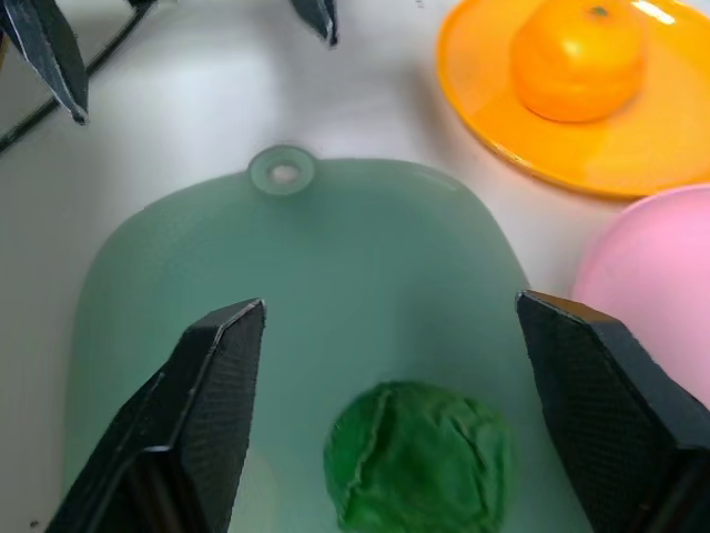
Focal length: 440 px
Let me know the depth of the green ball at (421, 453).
~133 millimeters
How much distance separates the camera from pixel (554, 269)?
~215 millimeters
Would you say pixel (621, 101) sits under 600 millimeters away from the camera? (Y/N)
Y
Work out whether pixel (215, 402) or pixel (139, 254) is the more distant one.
Pixel (139, 254)
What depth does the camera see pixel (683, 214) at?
~228 millimeters
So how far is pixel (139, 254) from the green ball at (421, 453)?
~157 millimeters
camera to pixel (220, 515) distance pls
~68 millimeters
